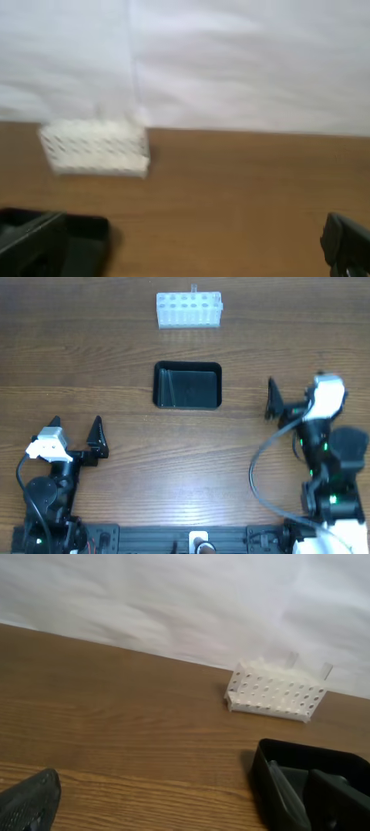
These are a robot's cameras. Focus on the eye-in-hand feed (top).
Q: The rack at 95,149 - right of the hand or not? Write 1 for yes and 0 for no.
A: 0
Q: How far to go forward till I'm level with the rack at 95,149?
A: About 30.9 cm, forward only.
